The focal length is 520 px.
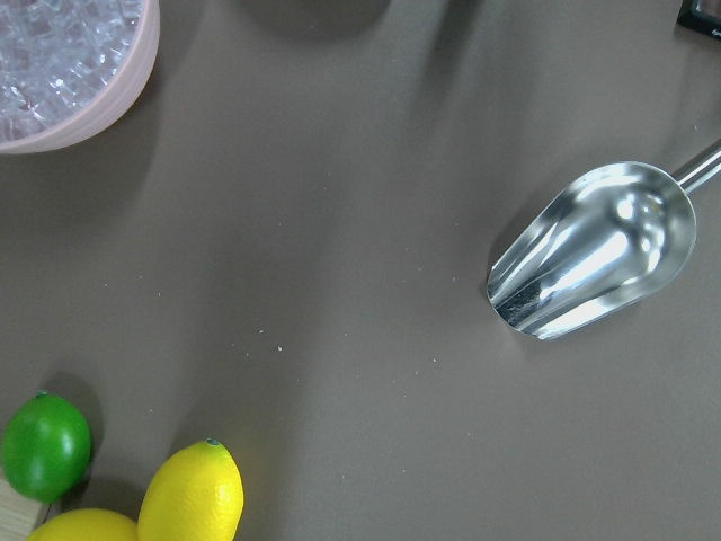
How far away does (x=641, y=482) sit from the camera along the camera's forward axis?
1.299ft

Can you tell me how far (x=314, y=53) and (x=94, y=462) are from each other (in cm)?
35.3

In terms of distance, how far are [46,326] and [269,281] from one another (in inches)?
6.73

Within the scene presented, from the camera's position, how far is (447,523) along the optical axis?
39.3 centimetres

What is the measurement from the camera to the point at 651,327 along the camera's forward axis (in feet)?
1.31

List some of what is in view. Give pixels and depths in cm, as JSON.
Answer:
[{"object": "lemons", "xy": [190, 497], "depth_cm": 34.3}, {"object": "steel scoop", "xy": [597, 264], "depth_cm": 37.9}]

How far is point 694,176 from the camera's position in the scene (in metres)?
0.38

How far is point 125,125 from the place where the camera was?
0.40m

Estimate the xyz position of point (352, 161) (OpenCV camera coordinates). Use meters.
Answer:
(-0.008, -0.082, 0.400)

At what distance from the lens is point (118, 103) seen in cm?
33.5

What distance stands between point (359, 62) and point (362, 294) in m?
0.18

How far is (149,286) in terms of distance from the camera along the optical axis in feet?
1.29

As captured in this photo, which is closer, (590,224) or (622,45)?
(590,224)

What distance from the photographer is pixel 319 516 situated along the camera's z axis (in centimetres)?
39.1

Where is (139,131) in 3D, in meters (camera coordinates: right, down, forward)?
(-0.170, -0.105, 0.398)

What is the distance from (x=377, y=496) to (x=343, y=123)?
28.5 cm

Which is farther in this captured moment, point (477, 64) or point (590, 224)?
point (477, 64)
